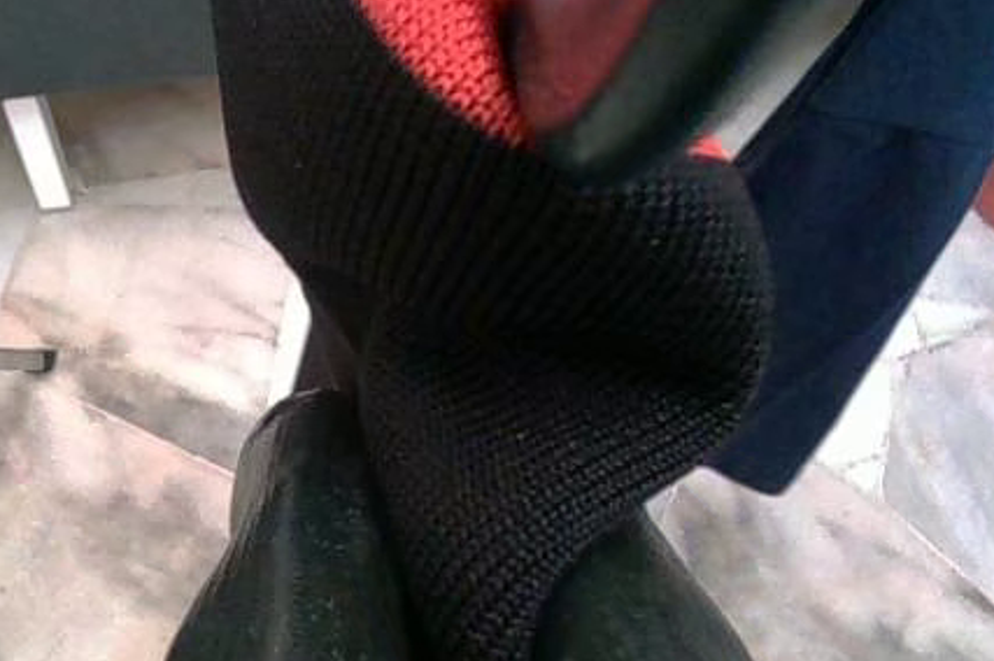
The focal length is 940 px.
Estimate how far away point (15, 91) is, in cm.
86.7
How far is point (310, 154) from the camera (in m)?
0.064
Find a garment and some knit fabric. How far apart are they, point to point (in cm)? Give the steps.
Garment: at (992, 70), depth ≈ 29.7 cm
Knit fabric: at (552, 331), depth ≈ 6.1 cm
Offset in the image plane ≈ 21.1 cm
Depth offset = 29.7 - 6.1 = 23.6 cm
Total distance = √(offset in the image plane² + depth offset²) = √(21.1² + 23.6²) = 31.7 cm
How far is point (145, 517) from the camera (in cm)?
83.8
